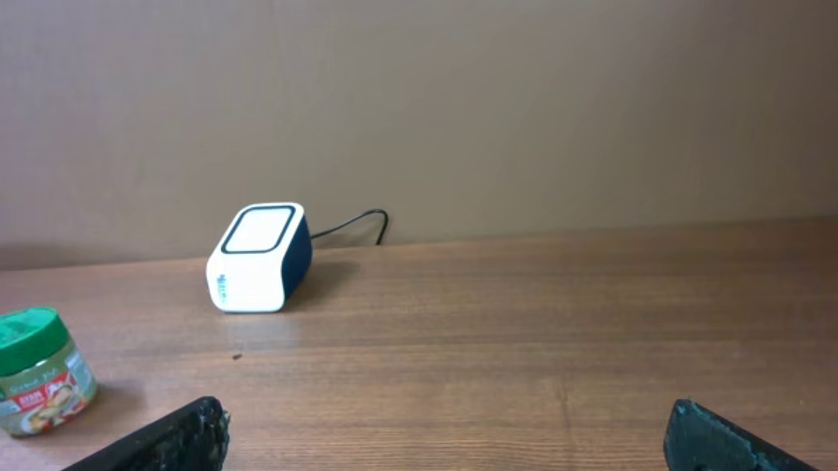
Is the gripper currently to the right of the jar, so that it must move left? Write 1 for yes and 0 for no. 1
How much approach distance remains between the fingertips and the jar? Tell me briefly. About 207 mm, forward only.
